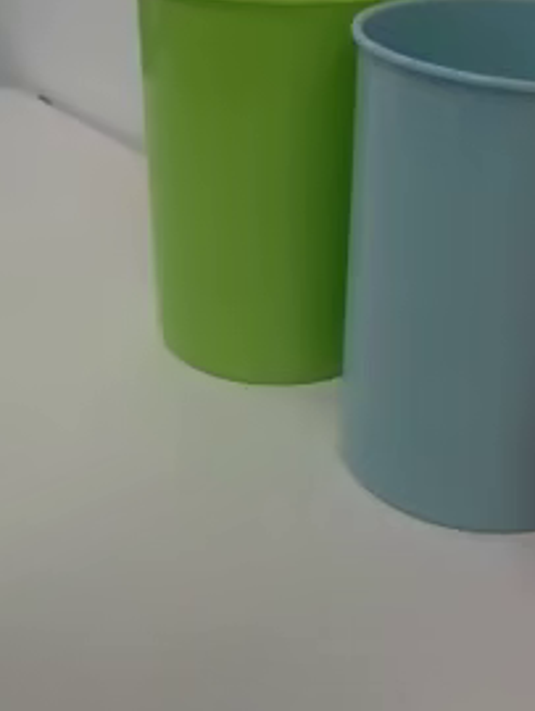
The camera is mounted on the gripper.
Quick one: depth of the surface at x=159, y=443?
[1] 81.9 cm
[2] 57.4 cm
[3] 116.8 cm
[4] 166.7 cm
2

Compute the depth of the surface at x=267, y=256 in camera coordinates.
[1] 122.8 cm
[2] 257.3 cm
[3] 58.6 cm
3

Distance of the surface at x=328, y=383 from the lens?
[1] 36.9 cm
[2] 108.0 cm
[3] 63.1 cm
3

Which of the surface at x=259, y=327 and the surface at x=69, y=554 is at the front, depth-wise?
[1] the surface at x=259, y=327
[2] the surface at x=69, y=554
2

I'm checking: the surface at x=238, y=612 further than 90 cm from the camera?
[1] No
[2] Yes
1

